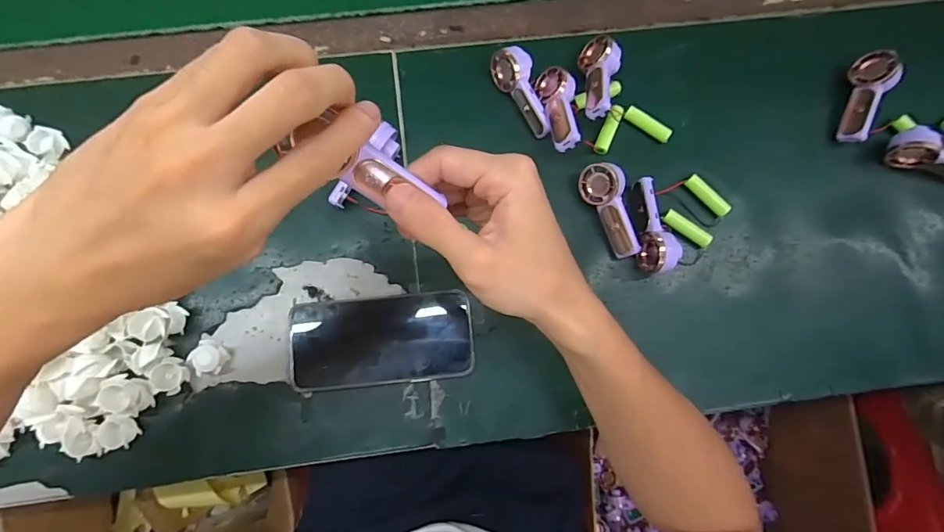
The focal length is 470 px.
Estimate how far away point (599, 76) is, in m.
0.44
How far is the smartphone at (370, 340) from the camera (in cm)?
43.6
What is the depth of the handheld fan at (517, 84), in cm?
45.9
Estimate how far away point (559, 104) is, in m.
0.44
